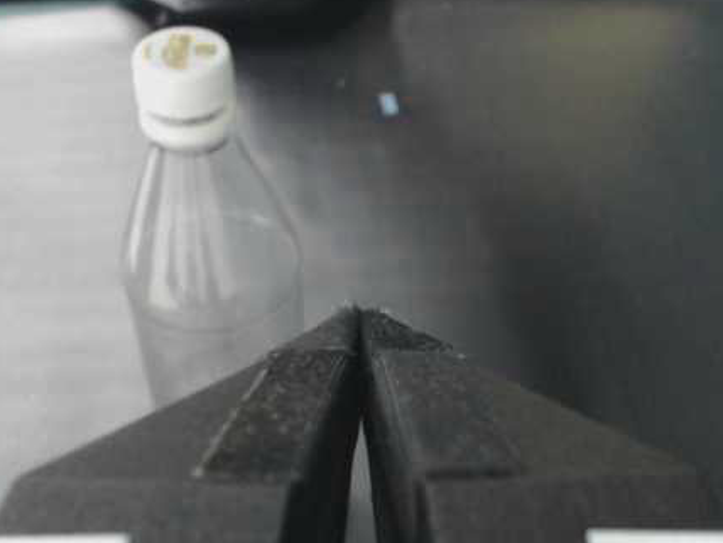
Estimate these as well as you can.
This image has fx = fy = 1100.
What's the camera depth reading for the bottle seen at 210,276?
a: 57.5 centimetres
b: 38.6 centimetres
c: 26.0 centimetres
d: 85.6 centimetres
b: 38.6 centimetres
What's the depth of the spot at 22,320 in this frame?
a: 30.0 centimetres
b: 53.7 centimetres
b: 53.7 centimetres
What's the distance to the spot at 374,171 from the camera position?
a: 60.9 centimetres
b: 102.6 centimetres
a: 60.9 centimetres
